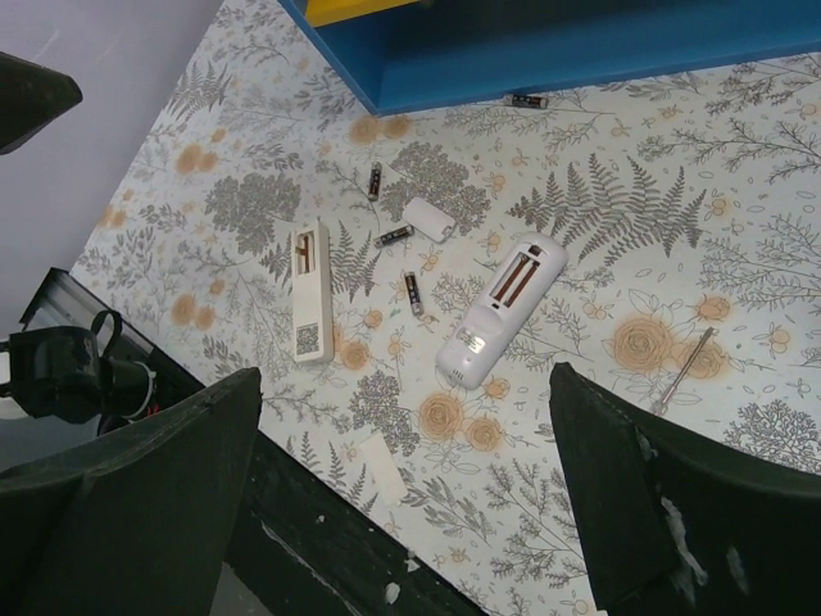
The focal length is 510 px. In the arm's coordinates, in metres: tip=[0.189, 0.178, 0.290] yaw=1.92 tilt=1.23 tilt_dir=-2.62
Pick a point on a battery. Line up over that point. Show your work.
Battery: pixel (403, 231)
Where the gripper would land: (563, 440)
Error right in the picture ≈ -0.133 m
Error up in the picture ≈ 0.201 m
Picture right, in the arm's axes = (cos(yaw), sin(yaw)) = (cos(1.92), sin(1.92)) = (-0.342, 0.940)
Picture up, in the arm's axes = (-sin(yaw), cos(yaw)) = (-0.940, -0.342)
Move = error right · picture right + error up · picture up = -0.133 · (-0.342, 0.940) + 0.201 · (-0.940, -0.342) = (-0.143, -0.194) m
New position = tip + move = (0.189, 0.178) + (-0.143, -0.194) = (0.046, -0.016) m
Distance to move = √((-0.143)² + (-0.194)²) = 0.241 m
Lined up before moving (within 0.02 m)? 0.241 ≥ 0.02, so no
